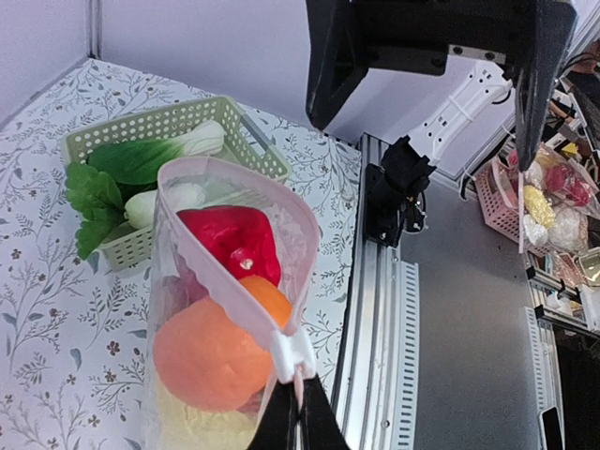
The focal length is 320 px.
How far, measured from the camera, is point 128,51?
64.8 cm

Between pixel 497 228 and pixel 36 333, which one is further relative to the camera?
pixel 497 228

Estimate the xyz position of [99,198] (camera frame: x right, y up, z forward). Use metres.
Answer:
(-0.226, 0.026, 0.319)

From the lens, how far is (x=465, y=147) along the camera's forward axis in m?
0.698

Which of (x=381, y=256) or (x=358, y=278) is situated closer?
(x=358, y=278)

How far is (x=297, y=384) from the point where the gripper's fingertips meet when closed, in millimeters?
17

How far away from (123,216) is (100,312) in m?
0.124

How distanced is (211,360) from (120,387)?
0.868 feet

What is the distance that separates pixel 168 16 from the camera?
0.575 meters

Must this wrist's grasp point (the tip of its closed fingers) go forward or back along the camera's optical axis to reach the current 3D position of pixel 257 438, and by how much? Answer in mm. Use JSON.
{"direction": "back", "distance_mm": 34}

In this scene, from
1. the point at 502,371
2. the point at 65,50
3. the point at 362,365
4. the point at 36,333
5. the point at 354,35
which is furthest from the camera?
the point at 65,50

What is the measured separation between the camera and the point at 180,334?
139mm

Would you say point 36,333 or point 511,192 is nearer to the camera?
point 36,333

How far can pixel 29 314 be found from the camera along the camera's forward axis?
0.292 m

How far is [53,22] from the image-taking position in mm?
458

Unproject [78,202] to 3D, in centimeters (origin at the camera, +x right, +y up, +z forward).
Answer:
(-24.6, 2.1, 30.2)

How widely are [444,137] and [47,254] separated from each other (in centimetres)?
60.1

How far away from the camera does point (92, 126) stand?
38.7cm

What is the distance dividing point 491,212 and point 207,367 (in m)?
0.762

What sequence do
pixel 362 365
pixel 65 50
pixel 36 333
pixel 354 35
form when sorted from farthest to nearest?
pixel 65 50 → pixel 362 365 → pixel 36 333 → pixel 354 35

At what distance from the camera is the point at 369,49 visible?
0.170 meters

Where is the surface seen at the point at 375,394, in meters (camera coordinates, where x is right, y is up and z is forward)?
(0.108, -0.238, 0.386)

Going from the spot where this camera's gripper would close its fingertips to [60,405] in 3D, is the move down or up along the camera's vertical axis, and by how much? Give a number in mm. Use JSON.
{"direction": "down", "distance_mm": 157}

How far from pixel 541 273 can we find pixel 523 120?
781mm

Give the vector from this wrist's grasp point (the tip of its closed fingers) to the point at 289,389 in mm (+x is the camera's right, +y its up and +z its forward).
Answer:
(-2, 6, -15)

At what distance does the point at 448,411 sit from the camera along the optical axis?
1.301ft

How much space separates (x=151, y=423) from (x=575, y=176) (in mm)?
883
